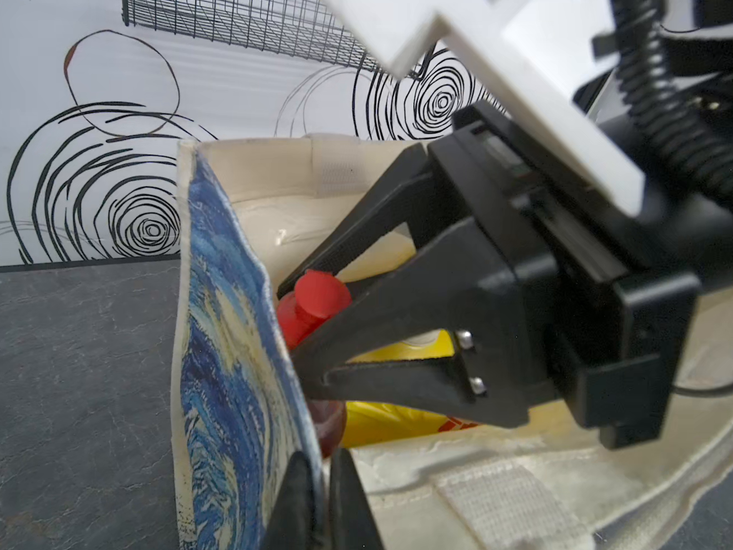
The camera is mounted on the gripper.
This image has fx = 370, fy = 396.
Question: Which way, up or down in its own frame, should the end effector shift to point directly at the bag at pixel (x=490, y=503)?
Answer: Down.

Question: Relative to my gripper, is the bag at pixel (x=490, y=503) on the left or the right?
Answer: Right.

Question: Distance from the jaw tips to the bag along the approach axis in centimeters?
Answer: Approx. 1.0 centimetres.

